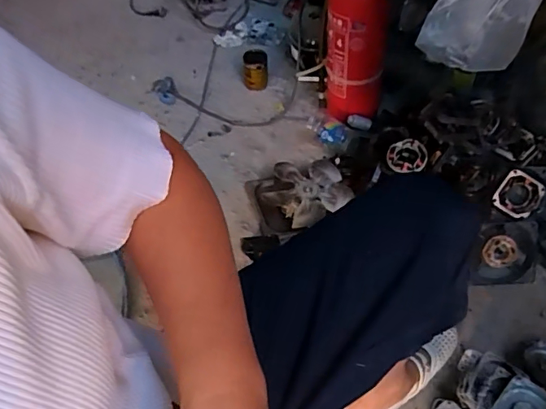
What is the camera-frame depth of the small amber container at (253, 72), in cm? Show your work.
Opposite edges: (255, 49), (255, 91)
Physical size across the view ≈ 11.3 cm
Apparent size = 91 − 49 = 42 px
Focal length ≈ 490 px
Depth = focal length × physical size ÷ apparent size = 490 × 11.3 ÷ 42 = 131.8 cm
